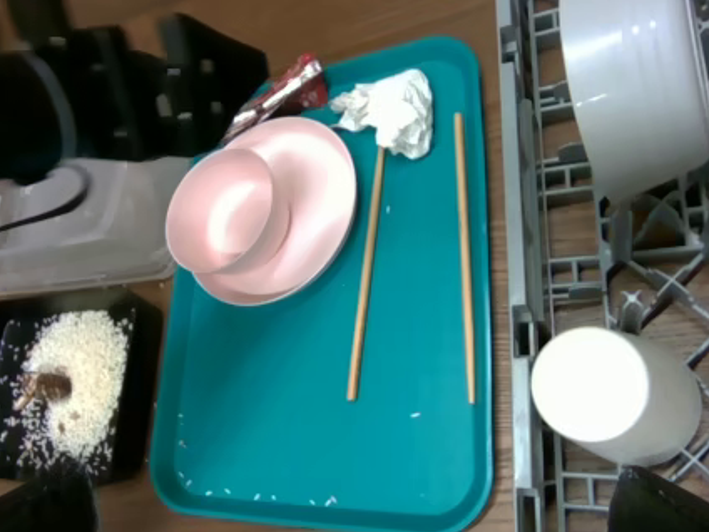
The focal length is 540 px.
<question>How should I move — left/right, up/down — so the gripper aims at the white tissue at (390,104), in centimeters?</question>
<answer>3.1 cm to the right; 2.8 cm up.</answer>
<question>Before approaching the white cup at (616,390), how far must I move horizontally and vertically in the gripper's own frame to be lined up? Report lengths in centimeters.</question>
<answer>12.5 cm to the right; 7.6 cm down.</answer>
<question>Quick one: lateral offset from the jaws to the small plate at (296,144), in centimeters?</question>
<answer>5.2 cm to the left.</answer>
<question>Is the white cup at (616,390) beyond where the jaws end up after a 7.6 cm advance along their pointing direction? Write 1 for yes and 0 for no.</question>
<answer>1</answer>
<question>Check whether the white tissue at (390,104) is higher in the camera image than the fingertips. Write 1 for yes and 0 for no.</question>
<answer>1.</answer>
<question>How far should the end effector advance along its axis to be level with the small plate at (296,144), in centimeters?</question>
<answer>Around 44.4 cm.</answer>
